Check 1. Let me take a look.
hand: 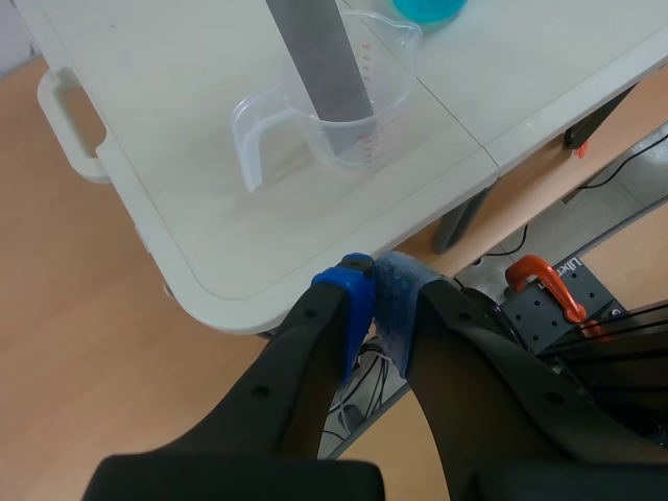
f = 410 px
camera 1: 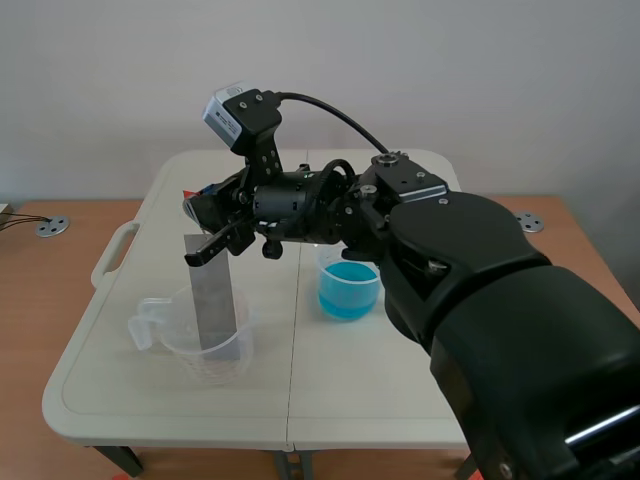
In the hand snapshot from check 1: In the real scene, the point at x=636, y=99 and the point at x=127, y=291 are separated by 30.6 inches, point to point.
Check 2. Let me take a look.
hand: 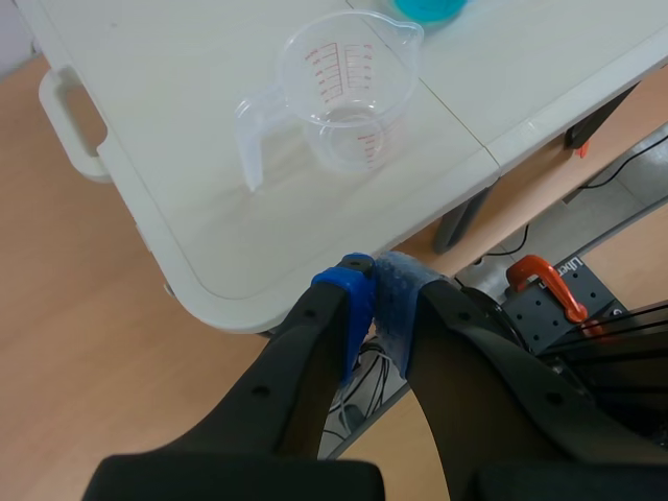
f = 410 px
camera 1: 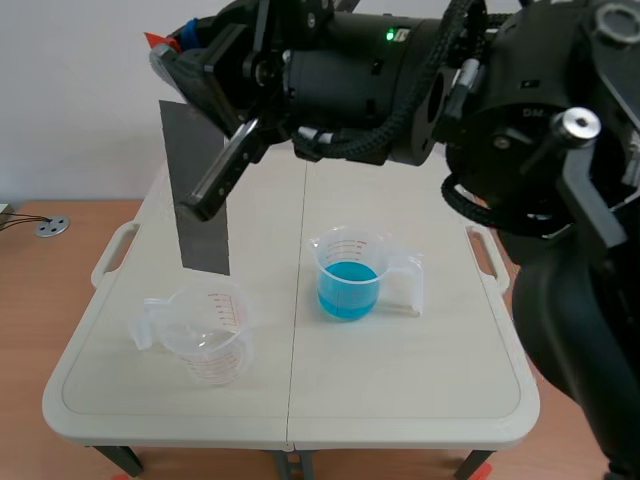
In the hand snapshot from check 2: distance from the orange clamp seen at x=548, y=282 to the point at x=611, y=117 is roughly 11.6 inches
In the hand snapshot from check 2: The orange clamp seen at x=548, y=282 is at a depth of 19.3 inches.
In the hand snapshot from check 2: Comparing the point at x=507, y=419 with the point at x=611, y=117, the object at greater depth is the point at x=611, y=117.
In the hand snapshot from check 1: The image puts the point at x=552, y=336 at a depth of 19.0 inches.
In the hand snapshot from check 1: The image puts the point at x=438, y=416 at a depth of 3.8 inches.
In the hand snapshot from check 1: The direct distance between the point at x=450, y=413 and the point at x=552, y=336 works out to 18.0 inches.
